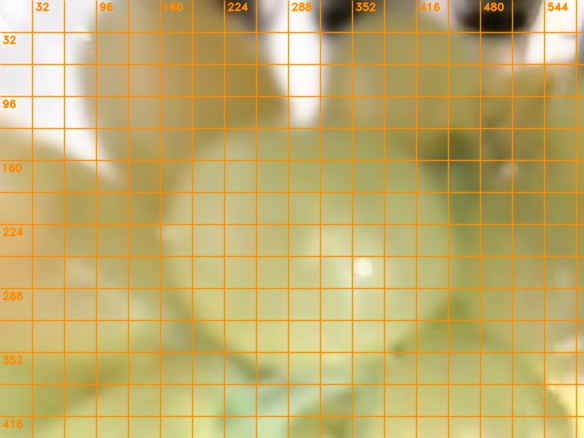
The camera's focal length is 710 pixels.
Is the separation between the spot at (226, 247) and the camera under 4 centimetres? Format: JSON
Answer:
{"value": false}
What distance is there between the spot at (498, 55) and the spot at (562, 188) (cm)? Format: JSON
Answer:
{"value_cm": 2.3}
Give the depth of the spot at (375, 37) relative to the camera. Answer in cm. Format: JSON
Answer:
{"value_cm": 10.2}
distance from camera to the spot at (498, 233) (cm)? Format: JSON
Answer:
{"value_cm": 9.4}
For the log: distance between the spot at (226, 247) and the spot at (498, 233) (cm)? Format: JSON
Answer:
{"value_cm": 3.6}
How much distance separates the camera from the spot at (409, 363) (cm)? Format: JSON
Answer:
{"value_cm": 9.2}
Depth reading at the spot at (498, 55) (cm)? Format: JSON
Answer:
{"value_cm": 10.3}
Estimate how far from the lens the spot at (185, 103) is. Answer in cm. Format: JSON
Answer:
{"value_cm": 10.2}
